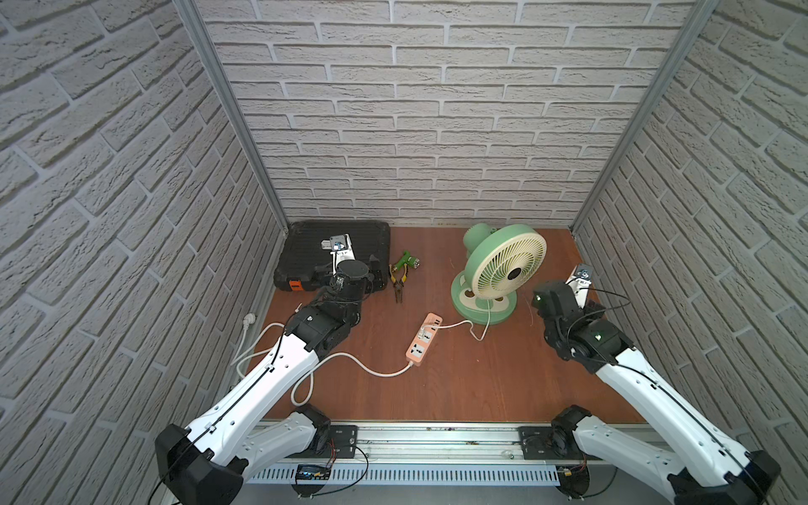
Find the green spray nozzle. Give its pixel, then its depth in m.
(406, 258), 1.092 m
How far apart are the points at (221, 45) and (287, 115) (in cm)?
21.2
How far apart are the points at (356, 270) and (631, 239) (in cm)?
88.2
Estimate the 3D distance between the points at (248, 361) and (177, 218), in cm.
44.5
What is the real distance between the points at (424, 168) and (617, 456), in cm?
90.4
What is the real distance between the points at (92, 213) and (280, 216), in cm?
68.9
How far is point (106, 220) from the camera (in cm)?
53.3
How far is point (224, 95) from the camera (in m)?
0.846
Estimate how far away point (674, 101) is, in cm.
79.3
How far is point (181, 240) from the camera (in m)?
0.704
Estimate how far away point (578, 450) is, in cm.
64.4
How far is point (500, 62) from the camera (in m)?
0.806
